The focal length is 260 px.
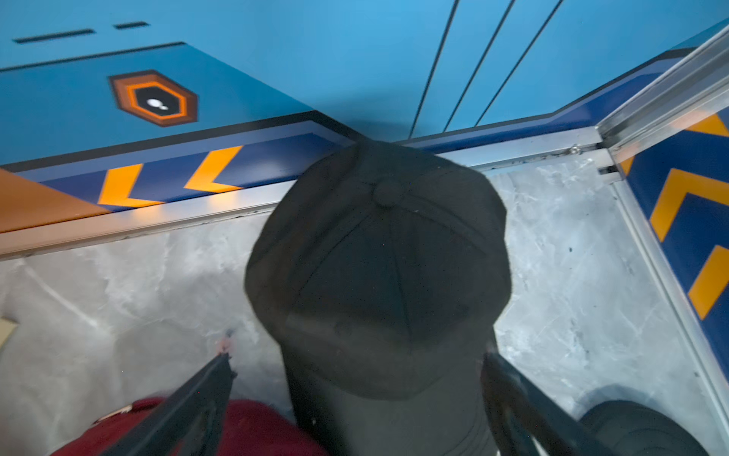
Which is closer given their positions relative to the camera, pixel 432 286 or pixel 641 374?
pixel 432 286

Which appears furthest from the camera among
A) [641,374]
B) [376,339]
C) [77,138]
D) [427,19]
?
[641,374]

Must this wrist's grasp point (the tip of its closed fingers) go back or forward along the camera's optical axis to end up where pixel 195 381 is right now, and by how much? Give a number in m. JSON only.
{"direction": "back", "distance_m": 0.017}

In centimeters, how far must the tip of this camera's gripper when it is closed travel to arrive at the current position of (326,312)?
4.5

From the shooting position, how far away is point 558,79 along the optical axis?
0.772ft

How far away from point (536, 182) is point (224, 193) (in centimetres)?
33.7

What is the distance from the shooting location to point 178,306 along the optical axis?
0.764ft

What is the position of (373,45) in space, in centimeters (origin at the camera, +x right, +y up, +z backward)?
(1.1, 10.7, -16.7)

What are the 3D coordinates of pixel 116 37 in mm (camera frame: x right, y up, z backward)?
(-122, 88, -130)

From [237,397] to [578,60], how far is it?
1.286 feet

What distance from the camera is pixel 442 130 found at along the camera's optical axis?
0.27m

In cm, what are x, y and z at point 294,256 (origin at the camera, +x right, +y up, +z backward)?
(-3.7, -1.9, -15.1)

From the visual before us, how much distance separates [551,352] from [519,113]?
0.22 m

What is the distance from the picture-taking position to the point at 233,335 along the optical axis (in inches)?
8.90

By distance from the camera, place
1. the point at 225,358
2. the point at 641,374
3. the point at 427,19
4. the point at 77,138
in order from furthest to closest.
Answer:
the point at 641,374 → the point at 77,138 → the point at 427,19 → the point at 225,358

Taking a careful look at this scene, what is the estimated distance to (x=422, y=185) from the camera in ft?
0.49

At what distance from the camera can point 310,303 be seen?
0.459 ft

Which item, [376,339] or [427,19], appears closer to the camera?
[376,339]

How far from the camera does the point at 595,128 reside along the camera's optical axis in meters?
0.31

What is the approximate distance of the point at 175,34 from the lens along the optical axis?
13.5 cm

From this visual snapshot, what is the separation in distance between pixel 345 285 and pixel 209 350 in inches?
6.51

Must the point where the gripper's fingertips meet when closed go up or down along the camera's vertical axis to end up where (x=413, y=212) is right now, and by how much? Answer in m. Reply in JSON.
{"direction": "up", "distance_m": 0.056}

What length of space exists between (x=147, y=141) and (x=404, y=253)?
0.21 metres

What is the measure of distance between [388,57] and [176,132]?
6.50 inches

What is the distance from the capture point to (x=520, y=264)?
0.25 metres

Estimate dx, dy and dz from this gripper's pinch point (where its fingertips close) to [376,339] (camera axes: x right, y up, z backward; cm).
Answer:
(1.0, -0.6, -3.7)

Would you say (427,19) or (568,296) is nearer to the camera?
(427,19)
